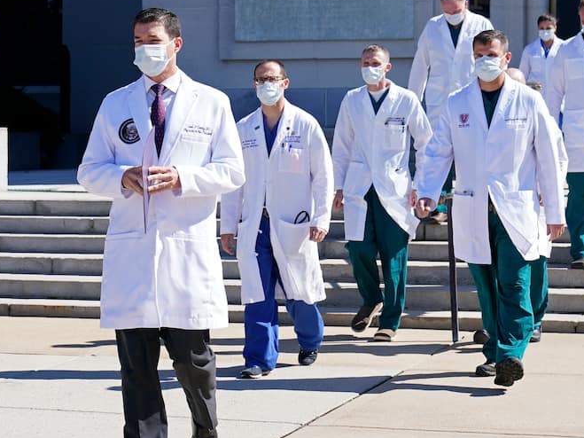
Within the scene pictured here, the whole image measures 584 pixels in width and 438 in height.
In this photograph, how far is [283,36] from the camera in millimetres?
17365

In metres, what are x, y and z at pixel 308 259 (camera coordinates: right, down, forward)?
(0.11, 0.25, 8.59)

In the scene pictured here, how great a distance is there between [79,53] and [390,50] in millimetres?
8490

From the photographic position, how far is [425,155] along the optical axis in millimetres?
8200

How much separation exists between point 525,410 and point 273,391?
147 centimetres

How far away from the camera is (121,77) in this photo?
23.2m

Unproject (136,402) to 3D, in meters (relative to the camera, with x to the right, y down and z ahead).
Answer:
(-0.64, 0.75, 5.56)

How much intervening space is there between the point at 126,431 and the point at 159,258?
28.3 inches

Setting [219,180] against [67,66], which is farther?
[67,66]

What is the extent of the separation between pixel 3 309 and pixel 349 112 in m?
3.48

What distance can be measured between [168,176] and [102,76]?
18.4 m

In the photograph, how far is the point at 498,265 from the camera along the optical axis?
7939mm

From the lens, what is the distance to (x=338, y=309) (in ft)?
35.0

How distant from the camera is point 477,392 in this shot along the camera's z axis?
7668 mm

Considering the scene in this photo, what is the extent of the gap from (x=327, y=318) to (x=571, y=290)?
6.22 ft

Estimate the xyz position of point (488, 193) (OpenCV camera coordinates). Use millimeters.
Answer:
(1146, -147, 7901)

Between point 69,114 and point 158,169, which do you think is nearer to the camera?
point 158,169

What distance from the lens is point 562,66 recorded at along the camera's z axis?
10930 millimetres

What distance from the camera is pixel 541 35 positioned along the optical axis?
1288 cm

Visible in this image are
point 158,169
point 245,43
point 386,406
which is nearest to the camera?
point 158,169

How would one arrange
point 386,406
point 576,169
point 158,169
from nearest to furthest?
1. point 158,169
2. point 386,406
3. point 576,169

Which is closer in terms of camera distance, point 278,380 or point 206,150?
point 206,150

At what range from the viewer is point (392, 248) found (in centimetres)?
960
